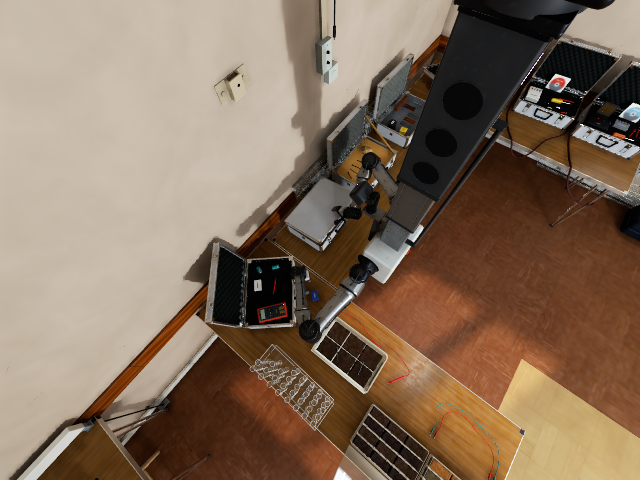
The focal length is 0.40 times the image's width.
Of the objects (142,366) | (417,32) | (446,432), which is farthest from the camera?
(417,32)

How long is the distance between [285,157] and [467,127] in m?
1.243

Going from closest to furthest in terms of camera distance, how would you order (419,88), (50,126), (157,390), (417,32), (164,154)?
(50,126), (164,154), (157,390), (417,32), (419,88)

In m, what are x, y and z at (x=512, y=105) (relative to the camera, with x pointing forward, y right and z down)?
(2.415, 1.728, -1.207)

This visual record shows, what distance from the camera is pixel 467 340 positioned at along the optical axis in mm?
2304

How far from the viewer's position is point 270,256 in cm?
192.9

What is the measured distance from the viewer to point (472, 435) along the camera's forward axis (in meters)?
1.469

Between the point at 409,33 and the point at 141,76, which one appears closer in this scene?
the point at 141,76

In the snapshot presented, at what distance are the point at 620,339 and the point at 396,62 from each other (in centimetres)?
298.1

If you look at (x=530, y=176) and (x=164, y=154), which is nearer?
(x=164, y=154)

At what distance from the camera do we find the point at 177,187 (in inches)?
45.04

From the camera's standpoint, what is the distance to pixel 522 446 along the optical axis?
200.2 cm

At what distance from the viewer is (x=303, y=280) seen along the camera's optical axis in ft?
4.698

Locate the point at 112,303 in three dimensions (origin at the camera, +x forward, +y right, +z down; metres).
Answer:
(1.216, -0.938, 0.287)

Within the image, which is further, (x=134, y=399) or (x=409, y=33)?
(x=409, y=33)

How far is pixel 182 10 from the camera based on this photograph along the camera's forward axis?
79.6cm

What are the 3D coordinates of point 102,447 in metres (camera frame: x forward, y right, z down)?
(1.462, -1.182, 1.128)

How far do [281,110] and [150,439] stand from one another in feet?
8.545

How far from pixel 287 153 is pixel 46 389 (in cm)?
164.0

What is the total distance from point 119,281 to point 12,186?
57.1 centimetres

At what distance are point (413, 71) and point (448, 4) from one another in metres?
0.577

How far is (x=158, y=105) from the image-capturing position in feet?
2.930

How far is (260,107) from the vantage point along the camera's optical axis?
127.1 cm
